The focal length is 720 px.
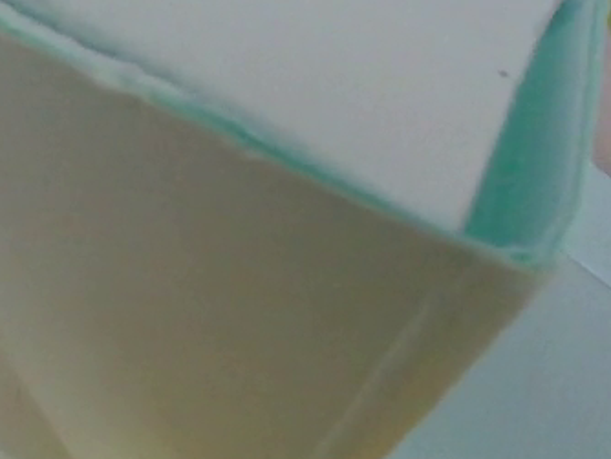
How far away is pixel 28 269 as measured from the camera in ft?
0.193

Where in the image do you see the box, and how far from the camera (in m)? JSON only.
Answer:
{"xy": [218, 269], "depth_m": 0.050}

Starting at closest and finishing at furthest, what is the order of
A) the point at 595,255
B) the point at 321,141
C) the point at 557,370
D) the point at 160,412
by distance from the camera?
1. the point at 321,141
2. the point at 160,412
3. the point at 557,370
4. the point at 595,255

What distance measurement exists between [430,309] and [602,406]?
173mm

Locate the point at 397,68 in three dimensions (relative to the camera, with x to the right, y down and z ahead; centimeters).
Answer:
(0.6, -1.1, 5.1)

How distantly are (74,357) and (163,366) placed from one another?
11 mm

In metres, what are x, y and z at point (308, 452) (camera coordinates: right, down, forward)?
(0.000, 0.019, 0.060)

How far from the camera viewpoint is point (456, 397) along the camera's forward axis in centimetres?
17.6

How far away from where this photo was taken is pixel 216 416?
0.061 metres

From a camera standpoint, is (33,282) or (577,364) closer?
(33,282)

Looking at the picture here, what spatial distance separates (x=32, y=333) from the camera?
6.6 centimetres

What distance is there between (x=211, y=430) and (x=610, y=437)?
0.523 ft

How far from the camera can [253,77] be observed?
4.6 cm

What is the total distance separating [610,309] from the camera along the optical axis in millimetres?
219

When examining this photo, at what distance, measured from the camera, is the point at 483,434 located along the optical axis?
0.576 feet

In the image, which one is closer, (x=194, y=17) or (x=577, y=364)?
(x=194, y=17)

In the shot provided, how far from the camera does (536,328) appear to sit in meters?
0.201
